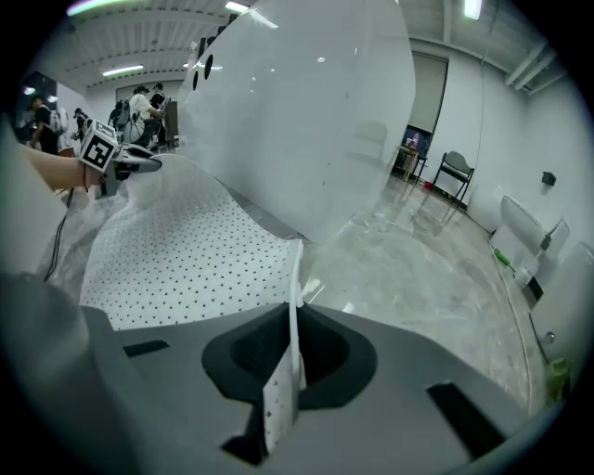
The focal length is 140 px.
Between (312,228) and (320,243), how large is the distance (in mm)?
40

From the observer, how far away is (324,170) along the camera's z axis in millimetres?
199

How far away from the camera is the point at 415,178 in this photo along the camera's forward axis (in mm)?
2017

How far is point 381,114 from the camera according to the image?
0.199 m

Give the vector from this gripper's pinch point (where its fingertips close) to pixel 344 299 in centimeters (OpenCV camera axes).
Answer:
(7.9, 4.4, 8.9)

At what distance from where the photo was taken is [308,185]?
23.0cm

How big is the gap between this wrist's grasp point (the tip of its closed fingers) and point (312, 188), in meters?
0.181

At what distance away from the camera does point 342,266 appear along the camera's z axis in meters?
0.245

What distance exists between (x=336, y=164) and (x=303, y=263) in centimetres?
16.9

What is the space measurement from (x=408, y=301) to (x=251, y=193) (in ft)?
1.410

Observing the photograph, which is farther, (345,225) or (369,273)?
(345,225)

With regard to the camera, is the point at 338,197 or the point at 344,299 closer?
the point at 344,299

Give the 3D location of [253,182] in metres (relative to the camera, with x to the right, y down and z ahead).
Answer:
(-0.109, -0.133, 0.333)

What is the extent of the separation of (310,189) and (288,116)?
0.439ft

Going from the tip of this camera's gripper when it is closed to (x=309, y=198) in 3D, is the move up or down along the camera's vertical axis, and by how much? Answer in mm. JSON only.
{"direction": "up", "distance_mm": 116}

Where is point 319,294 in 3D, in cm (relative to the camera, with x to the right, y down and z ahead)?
(3.4, 8.9, 19.8)

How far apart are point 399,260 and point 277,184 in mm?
319

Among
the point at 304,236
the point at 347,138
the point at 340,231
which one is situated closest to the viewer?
the point at 347,138

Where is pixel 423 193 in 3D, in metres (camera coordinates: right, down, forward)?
(1.343, -0.440, 1.156)

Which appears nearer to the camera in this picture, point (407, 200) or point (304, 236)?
point (304, 236)

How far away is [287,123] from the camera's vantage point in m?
0.203

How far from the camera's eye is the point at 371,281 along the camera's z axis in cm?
22.6

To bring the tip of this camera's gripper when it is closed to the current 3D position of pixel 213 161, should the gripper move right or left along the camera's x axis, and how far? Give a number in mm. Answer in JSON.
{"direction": "left", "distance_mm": 316}

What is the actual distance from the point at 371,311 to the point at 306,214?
0.196 m

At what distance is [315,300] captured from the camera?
18.9 centimetres

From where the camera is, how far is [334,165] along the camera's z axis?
19.5 centimetres

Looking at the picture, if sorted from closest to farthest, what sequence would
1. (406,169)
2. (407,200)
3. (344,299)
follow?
(344,299)
(407,200)
(406,169)
